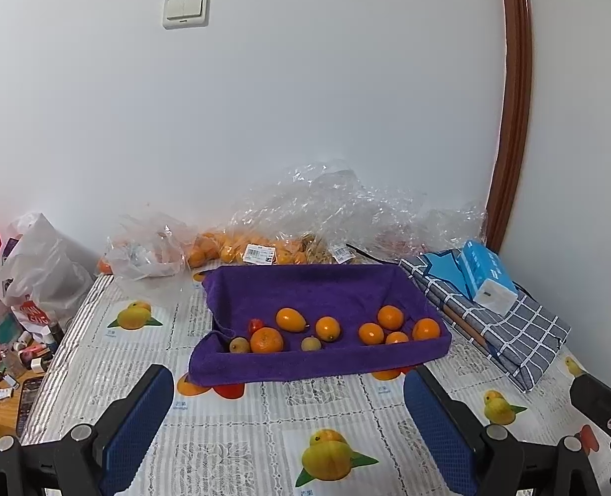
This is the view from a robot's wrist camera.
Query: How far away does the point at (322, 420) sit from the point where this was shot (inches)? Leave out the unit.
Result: 11.7
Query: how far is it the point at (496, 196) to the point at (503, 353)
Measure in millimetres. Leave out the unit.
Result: 522
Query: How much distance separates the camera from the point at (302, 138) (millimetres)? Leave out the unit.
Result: 610
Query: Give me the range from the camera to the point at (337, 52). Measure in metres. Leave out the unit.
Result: 0.543
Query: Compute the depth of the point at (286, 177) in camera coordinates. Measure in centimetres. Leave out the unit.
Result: 63.1
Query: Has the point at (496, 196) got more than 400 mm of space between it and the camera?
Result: Yes
